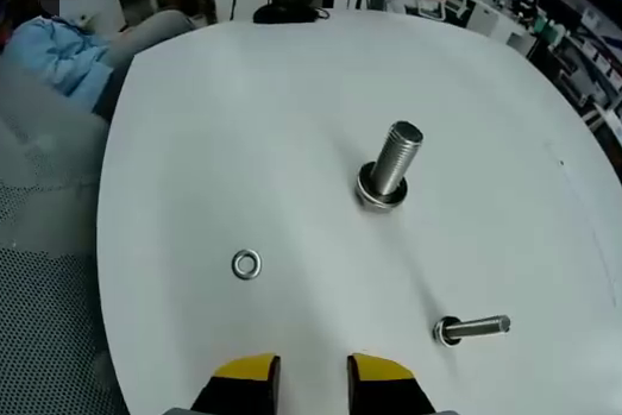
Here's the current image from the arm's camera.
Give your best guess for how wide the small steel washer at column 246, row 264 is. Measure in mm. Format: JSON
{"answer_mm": 20}
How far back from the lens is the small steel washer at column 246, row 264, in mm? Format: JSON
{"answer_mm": 156}
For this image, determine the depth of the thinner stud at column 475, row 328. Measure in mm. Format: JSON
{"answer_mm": 105}
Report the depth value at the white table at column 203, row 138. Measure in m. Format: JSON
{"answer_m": 0.195}
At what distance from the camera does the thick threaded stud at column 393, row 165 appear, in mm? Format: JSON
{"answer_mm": 134}
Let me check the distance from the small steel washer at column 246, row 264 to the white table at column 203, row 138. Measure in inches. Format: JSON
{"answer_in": 4.9}
